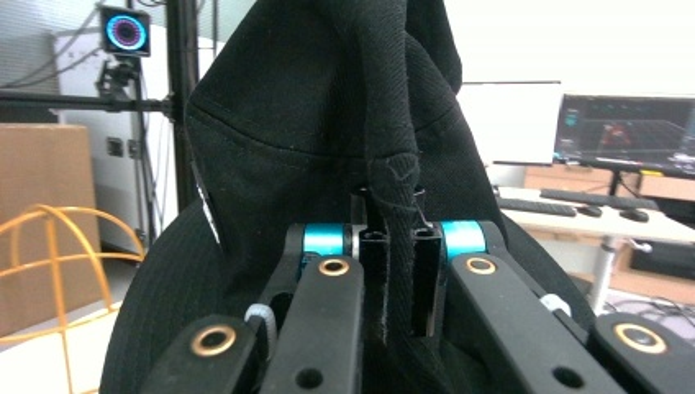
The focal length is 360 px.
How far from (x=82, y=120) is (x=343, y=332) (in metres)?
2.334

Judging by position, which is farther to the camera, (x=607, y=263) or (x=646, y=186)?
(x=646, y=186)

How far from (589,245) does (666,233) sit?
562 millimetres

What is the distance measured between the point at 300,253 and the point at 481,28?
8.730ft

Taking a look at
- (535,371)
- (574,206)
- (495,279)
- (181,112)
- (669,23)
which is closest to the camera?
(535,371)

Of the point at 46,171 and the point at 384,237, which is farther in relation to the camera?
the point at 46,171

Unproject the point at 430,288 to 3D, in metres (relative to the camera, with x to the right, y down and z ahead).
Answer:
(0.021, 0.023, 0.089)

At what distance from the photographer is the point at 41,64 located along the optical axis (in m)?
2.248

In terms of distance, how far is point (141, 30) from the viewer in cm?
104.0

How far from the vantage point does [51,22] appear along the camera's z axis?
2.260 m

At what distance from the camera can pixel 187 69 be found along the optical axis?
1.234 meters

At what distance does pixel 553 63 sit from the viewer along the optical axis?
2.169 m

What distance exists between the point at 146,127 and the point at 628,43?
248.1 centimetres

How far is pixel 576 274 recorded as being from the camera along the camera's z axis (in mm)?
1810

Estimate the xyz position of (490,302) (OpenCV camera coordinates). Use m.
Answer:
(0.025, 0.019, 0.063)

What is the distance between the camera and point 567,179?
7.298 ft

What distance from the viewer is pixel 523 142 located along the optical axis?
1.592m
